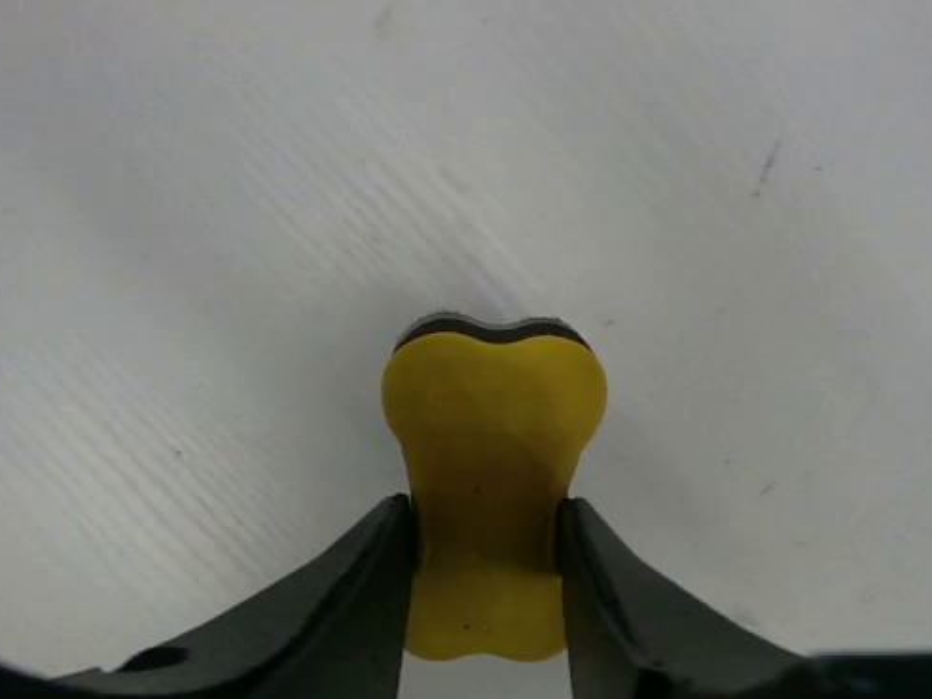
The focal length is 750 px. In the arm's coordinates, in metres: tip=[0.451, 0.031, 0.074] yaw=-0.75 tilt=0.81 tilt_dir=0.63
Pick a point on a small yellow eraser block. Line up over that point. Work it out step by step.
Small yellow eraser block: pixel (493, 419)
Going straight down, the gripper lands at: (488, 514)
Error right in the image ≈ -0.001 m
Error up in the image ≈ 0.020 m
Image right, in the arm's axes = (cos(yaw), sin(yaw)) = (cos(-0.75), sin(-0.75)) = (0.732, -0.682)
Image up, in the arm's axes = (-sin(yaw), cos(yaw)) = (0.682, 0.732)
Move = error right * image right + error up * image up = -0.001 * (0.732, -0.682) + 0.020 * (0.682, 0.732) = (0.013, 0.015) m
Goal = tip + move = (0.451, 0.031) + (0.013, 0.015) = (0.464, 0.046) m
Distance to move = sqrt(0.013^2 + 0.015^2) = 0.01985 m
Lined up before the move (within 0.02 m)? 0.01985 < 0.02, so yes
